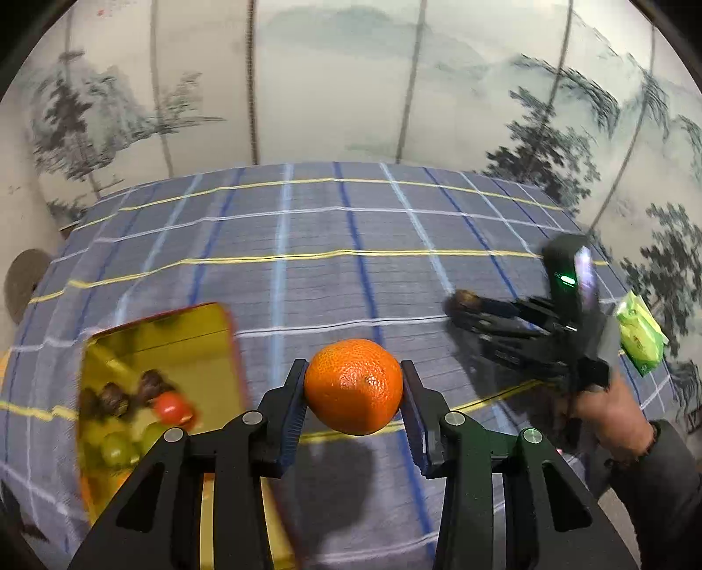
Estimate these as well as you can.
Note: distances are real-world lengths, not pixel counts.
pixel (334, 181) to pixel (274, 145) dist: 457 mm.
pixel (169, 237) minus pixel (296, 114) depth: -347 mm.
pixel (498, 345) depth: 198 mm.
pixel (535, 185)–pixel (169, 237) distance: 1175 mm.
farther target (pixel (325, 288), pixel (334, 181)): Pixel (334, 181).
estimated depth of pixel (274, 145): 767 mm.
